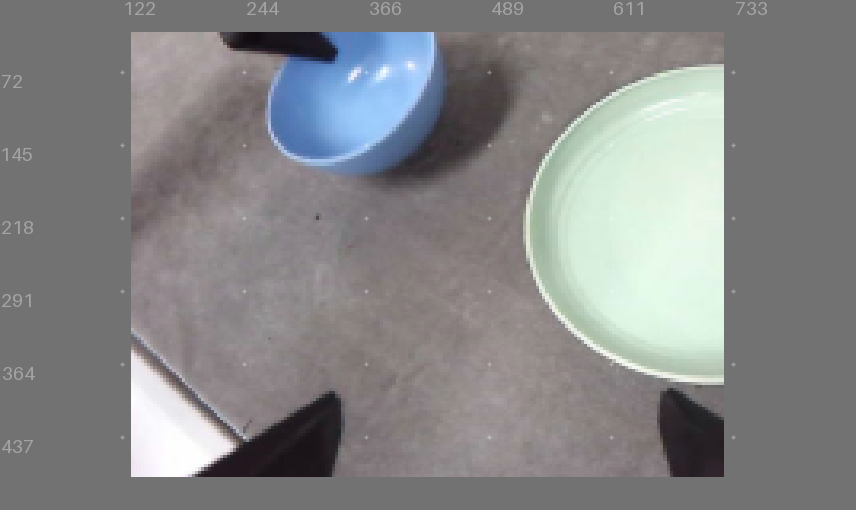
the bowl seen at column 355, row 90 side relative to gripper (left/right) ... left
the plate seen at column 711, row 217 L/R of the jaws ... right
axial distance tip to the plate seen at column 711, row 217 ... 215 mm
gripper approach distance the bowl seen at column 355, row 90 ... 358 mm
